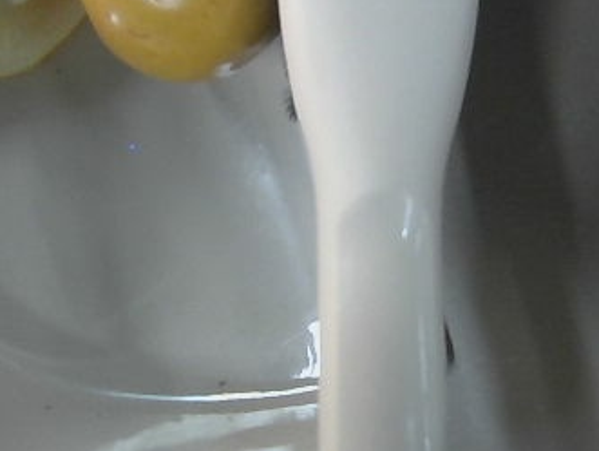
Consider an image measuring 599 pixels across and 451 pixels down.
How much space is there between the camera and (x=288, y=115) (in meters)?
0.231

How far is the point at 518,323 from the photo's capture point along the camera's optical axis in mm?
231

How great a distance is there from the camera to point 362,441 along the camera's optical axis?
0.148m

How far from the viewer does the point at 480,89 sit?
0.726ft

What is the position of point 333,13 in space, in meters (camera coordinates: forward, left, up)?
(0.154, -0.006, 0.039)

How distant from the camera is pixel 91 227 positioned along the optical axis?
250 mm

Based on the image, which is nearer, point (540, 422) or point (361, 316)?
point (361, 316)

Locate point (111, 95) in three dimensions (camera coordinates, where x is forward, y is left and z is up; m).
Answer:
(0.241, 0.054, 0.037)

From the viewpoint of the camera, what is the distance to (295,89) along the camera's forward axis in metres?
0.164

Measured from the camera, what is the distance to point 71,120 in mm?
245

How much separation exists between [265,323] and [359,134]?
0.103 m

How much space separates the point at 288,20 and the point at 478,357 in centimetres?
11.9

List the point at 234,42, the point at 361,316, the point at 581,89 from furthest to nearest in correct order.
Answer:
the point at 581,89 → the point at 234,42 → the point at 361,316

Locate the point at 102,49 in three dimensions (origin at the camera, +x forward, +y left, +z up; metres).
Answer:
(0.239, 0.056, 0.049)

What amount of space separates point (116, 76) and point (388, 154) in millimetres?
114

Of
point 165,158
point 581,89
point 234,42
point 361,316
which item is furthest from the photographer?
point 165,158

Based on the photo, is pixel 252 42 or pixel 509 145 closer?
pixel 252 42

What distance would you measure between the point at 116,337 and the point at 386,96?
13.3 cm

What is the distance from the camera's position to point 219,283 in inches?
9.63

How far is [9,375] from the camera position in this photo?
25.0 centimetres

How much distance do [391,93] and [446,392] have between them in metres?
0.055

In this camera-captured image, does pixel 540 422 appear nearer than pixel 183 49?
No
